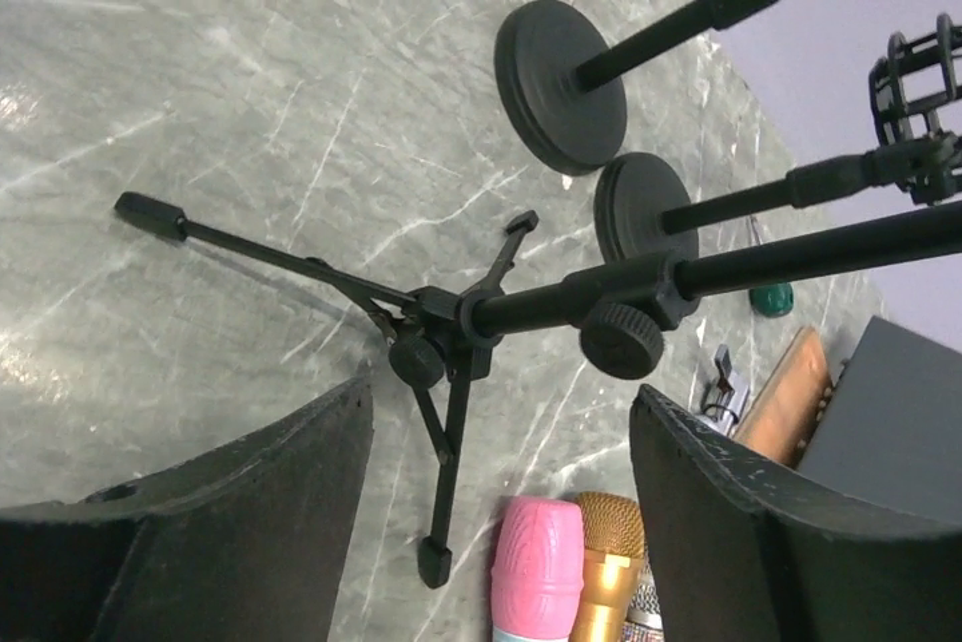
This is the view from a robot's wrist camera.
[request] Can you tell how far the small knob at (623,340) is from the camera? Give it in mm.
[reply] 145mm.
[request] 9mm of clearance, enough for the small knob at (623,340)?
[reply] No.
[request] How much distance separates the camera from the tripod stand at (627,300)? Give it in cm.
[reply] 15.1cm.
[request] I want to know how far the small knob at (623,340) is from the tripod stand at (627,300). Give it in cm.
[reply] 1.2cm.
